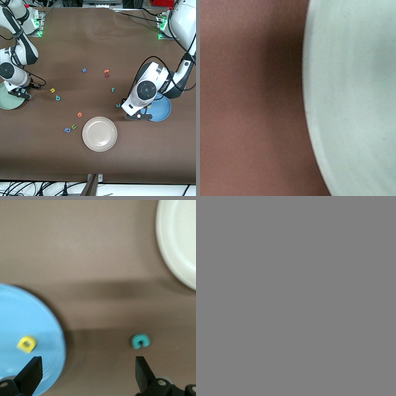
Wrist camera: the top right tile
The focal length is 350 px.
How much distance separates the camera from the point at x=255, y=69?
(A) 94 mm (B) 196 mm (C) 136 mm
C
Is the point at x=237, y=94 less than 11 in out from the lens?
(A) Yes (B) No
A
